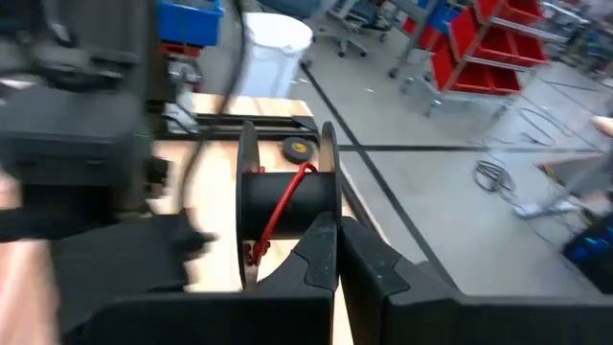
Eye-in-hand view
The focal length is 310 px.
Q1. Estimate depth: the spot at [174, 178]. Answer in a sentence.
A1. The image puts the spot at [174, 178] at a depth of 1.9 feet.

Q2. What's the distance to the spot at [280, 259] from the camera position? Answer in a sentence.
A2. The camera sees the spot at [280, 259] at a depth of 1.7 feet.

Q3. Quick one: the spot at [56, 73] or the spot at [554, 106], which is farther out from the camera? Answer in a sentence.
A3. Seen from the camera, of the spot at [554, 106] and the spot at [56, 73] the further one is the spot at [554, 106].

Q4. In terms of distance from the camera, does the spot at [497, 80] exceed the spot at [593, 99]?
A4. No.

